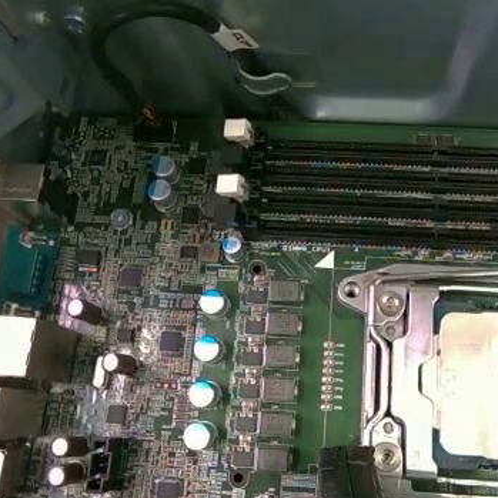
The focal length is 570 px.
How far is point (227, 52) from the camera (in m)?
0.18
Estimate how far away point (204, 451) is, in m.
0.18
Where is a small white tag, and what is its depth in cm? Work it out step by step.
Location: (233, 36)
Endpoints: (220, 25), (244, 49)
Apparent span = √((244 − 220)² + (49 − 25)²) = 34 px
True span ≈ 1.0 cm
Distance from the camera = focal length × true span ÷ apparent span = 570 × 1.0 ÷ 34 = 16.8 cm
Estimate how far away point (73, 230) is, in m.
0.20
